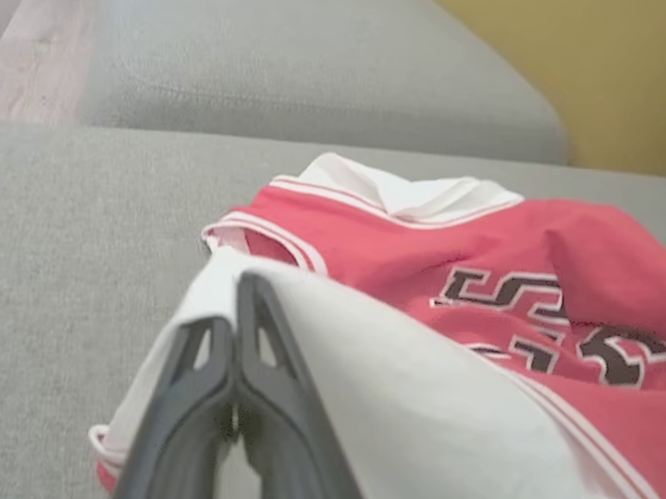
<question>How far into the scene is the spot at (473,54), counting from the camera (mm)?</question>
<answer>Maybe 802 mm.</answer>
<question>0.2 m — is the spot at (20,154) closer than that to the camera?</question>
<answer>no</answer>
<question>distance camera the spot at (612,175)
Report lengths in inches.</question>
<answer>The camera is 21.4 in from the spot at (612,175).</answer>
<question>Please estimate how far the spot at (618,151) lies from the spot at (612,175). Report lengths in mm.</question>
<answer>About 225 mm.</answer>
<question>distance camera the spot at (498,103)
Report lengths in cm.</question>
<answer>Maybe 70.2 cm.</answer>
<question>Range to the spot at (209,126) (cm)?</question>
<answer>Maybe 56.8 cm.</answer>
